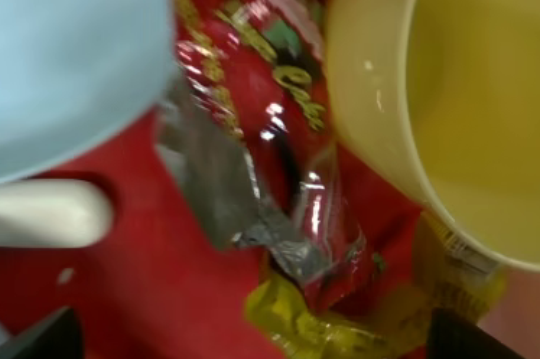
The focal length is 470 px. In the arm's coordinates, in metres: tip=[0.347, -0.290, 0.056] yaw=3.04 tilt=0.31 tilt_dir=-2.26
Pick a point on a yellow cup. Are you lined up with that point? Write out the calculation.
Yellow cup: at (533, 77)
Where the gripper would land: (222, 229)
Gap right in the picture ~ 0.078 m
Gap up in the picture ~ 0.051 m
Picture right, in the arm's axes = (cos(yaw), sin(yaw)) = (cos(3.04), sin(3.04)) = (-0.995, 0.101)
Picture up, in the arm's axes = (-sin(yaw), cos(yaw)) = (-0.101, -0.995)
Move = gap right * picture right + gap up * picture up = 0.078 * (-0.995, 0.101) + 0.051 * (-0.101, -0.995) = (-0.083, -0.043) m
Target = tip + move = (0.347, -0.290) + (-0.083, -0.043) = (0.264, -0.333) m
Distance to move = sqrt((-0.083)**2 + (-0.043)**2) = 0.093 m
Lined up (within 0.02 m)? 0.093 >= 0.02, so no
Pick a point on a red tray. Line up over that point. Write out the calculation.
Red tray: at (129, 294)
Where the gripper would land: (222, 229)
Gap right in the picture ~ -0.031 m
Gap up in the picture ~ -0.021 m
Picture right, in the arm's axes = (cos(yaw), sin(yaw)) = (cos(3.04), sin(3.04)) = (-0.995, 0.101)
Picture up, in the arm's axes = (-sin(yaw), cos(yaw)) = (-0.101, -0.995)
Move = gap right * picture right + gap up * picture up = -0.031 * (-0.995, 0.101) + (-0.021) * (-0.101, -0.995) = (0.033, 0.018) m
Target = tip + move = (0.347, -0.290) + (0.033, 0.018) = (0.380, -0.272) m
Distance to move = sqrt(0.033**2 + 0.018**2) = 0.038 m
Already lined up (within 0.02 m)? 0.038 >= 0.02, so no
